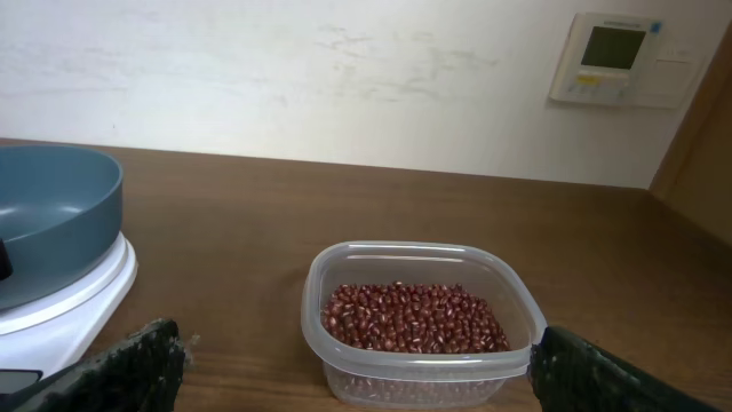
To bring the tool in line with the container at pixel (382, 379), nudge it right.
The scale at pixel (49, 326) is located 0.283 metres from the end effector's fingertips.
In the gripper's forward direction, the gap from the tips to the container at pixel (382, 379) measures 0.093 metres.
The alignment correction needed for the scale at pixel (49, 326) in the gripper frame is 0.224 metres to the left and 0.116 metres down.
